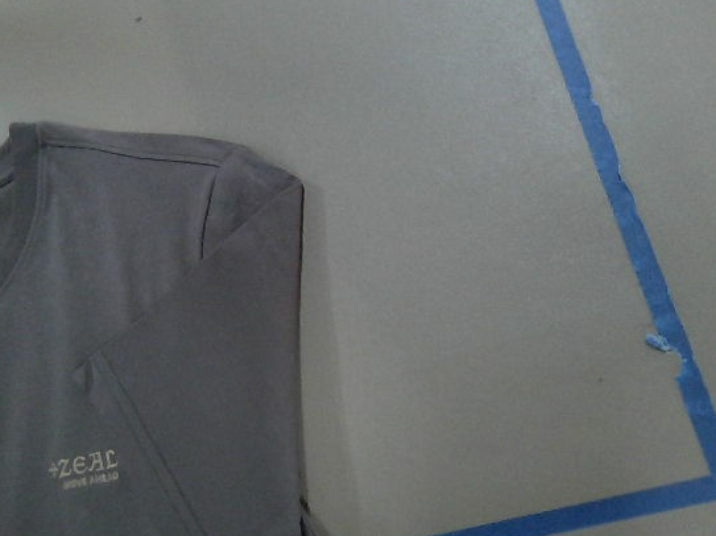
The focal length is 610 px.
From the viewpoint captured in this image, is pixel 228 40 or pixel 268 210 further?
pixel 228 40

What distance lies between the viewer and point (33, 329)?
351mm

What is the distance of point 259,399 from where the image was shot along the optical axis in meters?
0.30

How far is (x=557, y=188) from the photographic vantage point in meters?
0.28

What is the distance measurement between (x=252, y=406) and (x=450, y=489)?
10.3 centimetres

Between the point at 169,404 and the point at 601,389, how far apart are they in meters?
0.21

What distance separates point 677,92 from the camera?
27.2 cm

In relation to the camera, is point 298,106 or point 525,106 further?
point 298,106

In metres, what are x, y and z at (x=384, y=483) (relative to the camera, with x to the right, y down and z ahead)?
(0.012, 0.101, 0.283)

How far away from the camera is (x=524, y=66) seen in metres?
0.29

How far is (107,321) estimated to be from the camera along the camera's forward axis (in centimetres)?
33.6

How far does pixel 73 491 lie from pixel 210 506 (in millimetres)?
86

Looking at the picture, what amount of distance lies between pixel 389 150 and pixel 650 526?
0.20 meters

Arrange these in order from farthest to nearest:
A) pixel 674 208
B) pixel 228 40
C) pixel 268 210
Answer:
pixel 228 40 > pixel 268 210 > pixel 674 208

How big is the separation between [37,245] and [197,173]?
0.11m

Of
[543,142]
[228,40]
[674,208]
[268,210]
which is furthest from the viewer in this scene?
[228,40]

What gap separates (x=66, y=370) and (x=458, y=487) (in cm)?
22.3

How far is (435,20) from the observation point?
1.017 ft

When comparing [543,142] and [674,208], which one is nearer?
[674,208]

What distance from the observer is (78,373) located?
335 mm

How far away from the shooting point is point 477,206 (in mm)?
290

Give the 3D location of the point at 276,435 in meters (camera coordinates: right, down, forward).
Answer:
(-0.040, 0.082, 0.296)

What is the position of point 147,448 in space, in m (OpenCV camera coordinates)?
(-0.110, 0.095, 0.316)
